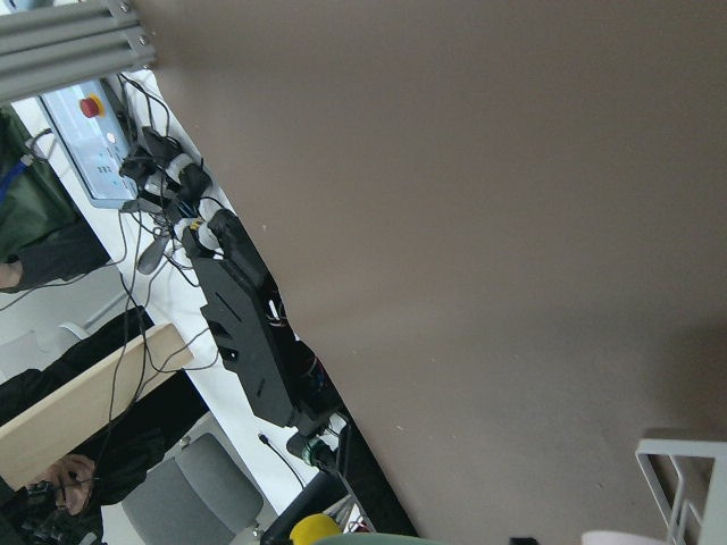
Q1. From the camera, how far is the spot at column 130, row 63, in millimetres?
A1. 522 mm

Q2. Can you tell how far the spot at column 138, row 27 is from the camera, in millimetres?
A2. 527 mm

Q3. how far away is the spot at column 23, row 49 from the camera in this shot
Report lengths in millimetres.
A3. 452 mm

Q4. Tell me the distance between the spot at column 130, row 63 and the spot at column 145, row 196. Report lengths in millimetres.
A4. 324 mm

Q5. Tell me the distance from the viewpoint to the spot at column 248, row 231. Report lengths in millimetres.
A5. 599 mm

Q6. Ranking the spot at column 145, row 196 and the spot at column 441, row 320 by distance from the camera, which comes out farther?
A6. the spot at column 145, row 196

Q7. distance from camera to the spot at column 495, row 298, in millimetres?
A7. 432 mm

